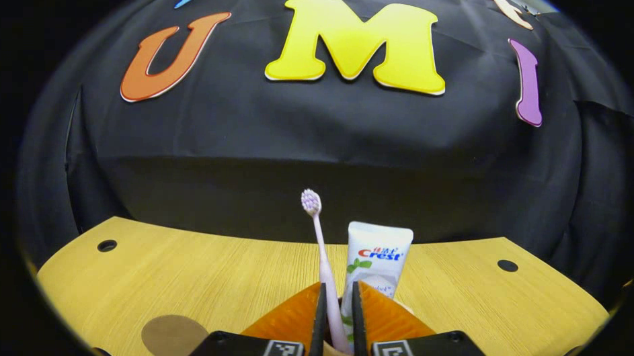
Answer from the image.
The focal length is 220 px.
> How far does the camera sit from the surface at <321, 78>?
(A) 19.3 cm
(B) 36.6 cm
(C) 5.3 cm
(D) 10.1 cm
(B) 36.6 cm
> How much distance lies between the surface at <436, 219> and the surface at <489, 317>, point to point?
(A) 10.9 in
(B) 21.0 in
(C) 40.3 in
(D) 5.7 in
(A) 10.9 in
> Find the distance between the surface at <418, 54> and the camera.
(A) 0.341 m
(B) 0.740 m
(A) 0.341 m
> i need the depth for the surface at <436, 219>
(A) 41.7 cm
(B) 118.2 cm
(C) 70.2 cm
(A) 41.7 cm
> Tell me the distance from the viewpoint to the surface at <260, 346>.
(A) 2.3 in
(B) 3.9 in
(A) 2.3 in
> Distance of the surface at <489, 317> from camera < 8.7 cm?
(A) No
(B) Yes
(A) No
